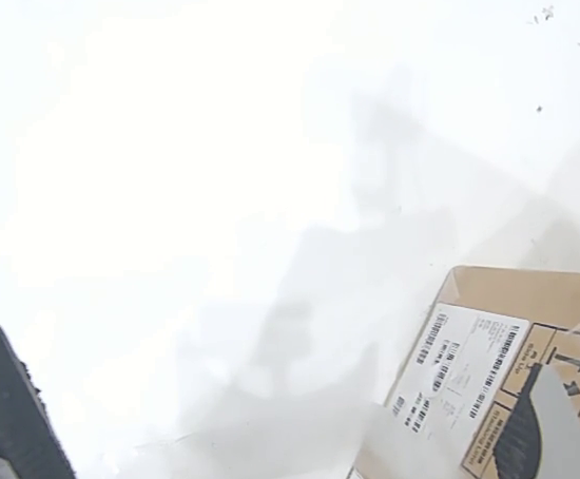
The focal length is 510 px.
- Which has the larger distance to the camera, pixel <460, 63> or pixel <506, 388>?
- Pixel <460, 63>.
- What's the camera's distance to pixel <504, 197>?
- 33.0 centimeters.
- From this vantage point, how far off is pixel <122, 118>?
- 29.2 centimeters.
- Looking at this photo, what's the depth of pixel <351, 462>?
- 31.3 centimeters.
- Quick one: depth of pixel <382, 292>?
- 31.6 centimeters.
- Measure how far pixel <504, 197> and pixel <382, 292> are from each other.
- 9.8 centimeters.
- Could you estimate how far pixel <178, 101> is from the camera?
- 29.7 centimeters.
